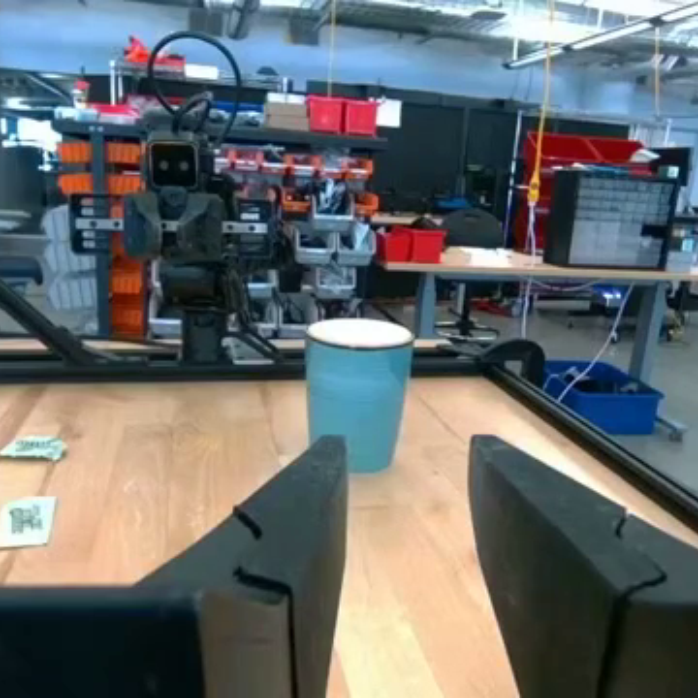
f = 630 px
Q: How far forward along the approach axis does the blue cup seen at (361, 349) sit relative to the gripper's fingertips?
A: About 370 millimeters, forward only.
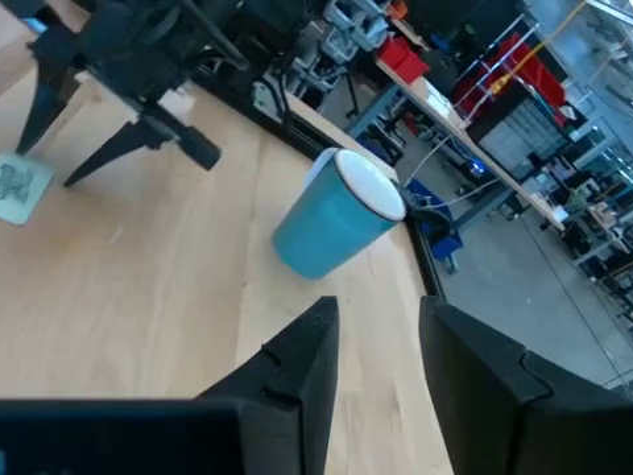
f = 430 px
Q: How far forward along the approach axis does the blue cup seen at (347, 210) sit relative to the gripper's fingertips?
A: About 281 millimeters, forward only.
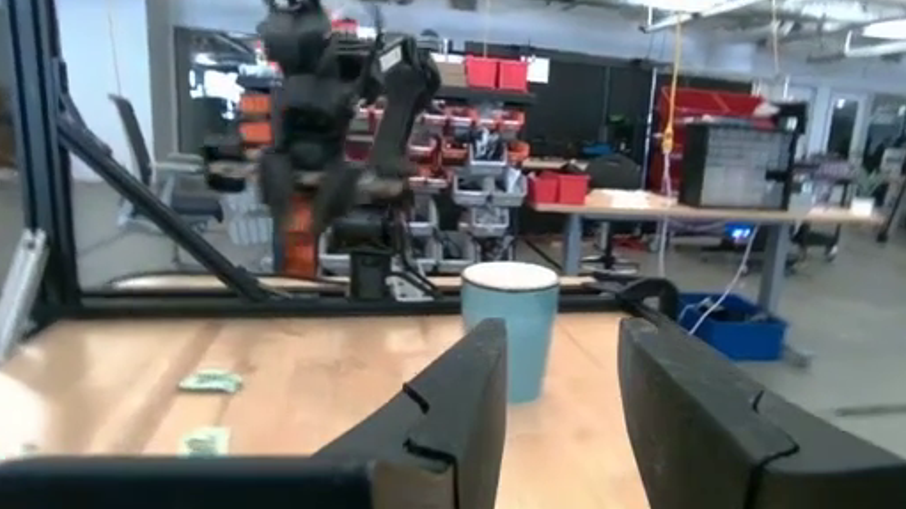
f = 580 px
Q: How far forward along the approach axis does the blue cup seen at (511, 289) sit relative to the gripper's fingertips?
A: About 361 millimeters, forward only.
